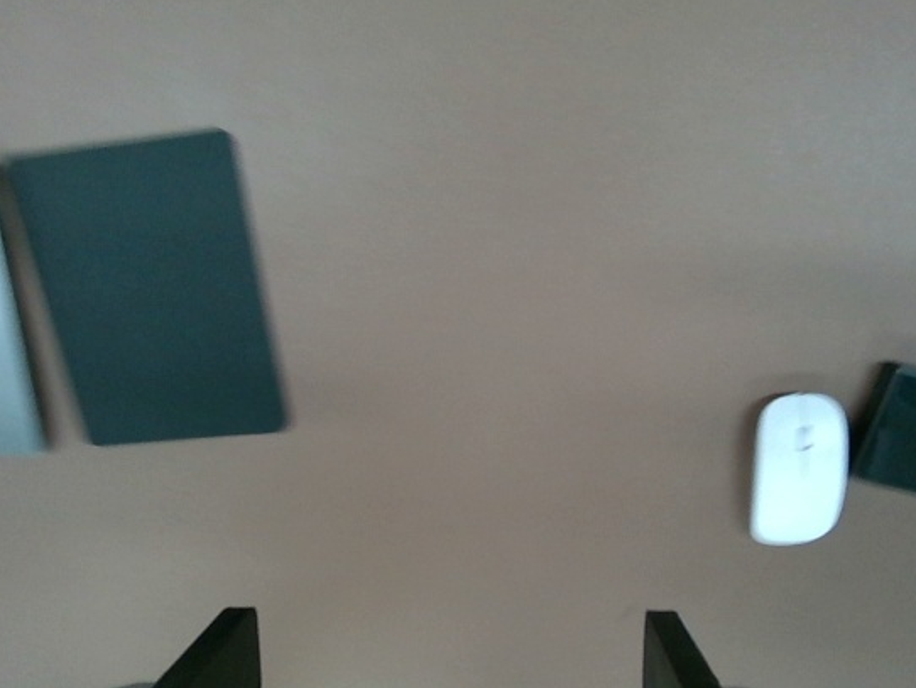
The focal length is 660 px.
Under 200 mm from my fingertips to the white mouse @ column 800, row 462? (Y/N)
N.
